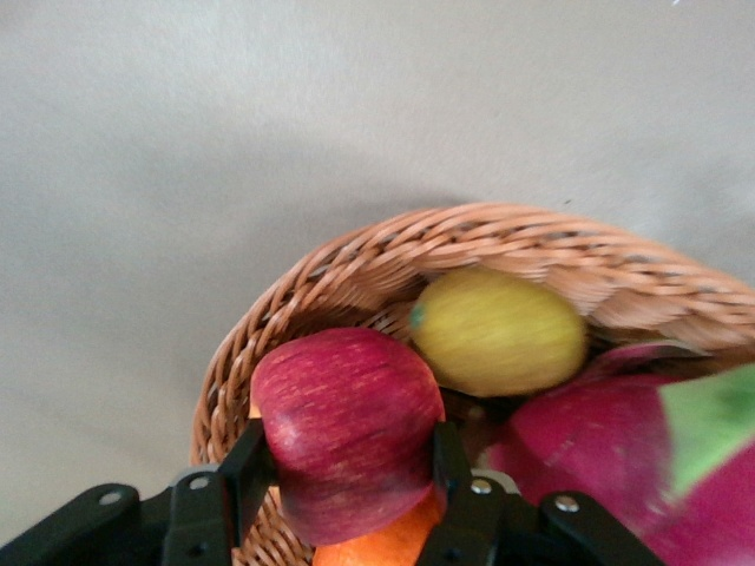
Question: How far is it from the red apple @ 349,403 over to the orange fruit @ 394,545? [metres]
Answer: around 0.084 metres

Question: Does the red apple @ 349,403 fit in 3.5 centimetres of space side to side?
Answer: no

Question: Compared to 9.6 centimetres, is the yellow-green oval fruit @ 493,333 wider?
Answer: no

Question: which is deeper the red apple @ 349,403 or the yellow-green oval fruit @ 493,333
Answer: the yellow-green oval fruit

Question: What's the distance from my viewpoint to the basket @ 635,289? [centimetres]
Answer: around 16.0 centimetres

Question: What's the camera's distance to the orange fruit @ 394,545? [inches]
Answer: around 7.2 inches

